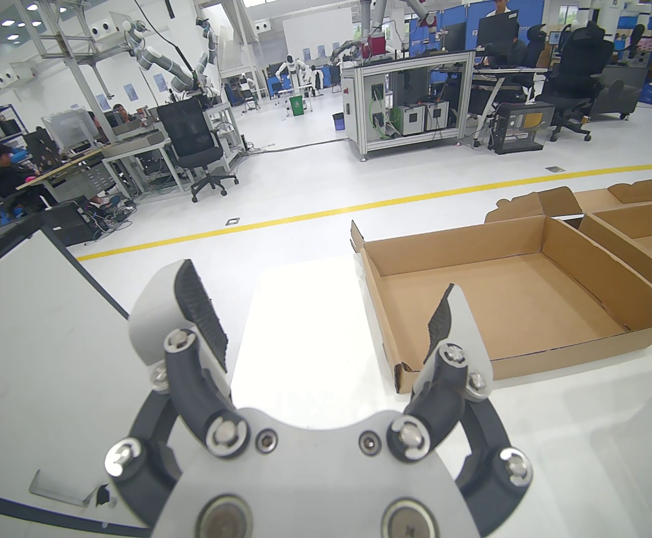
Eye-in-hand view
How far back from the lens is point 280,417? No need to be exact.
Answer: 0.3 m
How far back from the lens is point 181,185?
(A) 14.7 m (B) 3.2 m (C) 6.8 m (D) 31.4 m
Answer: (B) 3.2 m
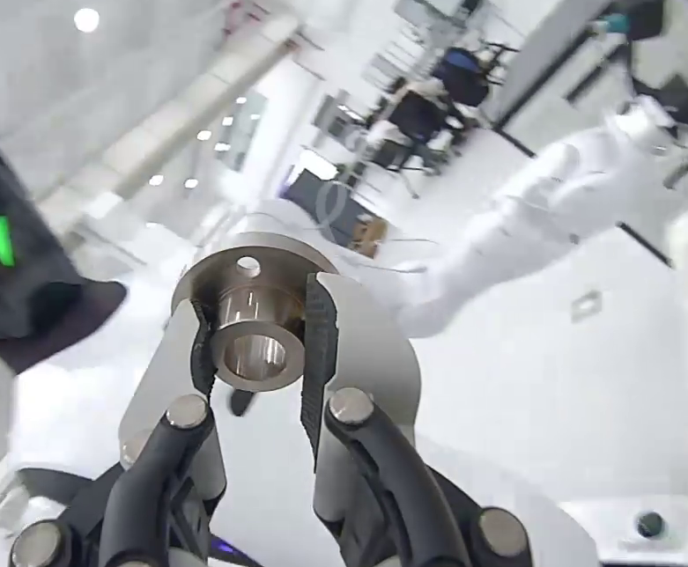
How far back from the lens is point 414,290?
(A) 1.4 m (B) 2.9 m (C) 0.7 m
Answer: (C) 0.7 m
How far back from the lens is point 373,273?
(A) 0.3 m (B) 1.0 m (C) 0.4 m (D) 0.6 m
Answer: (D) 0.6 m
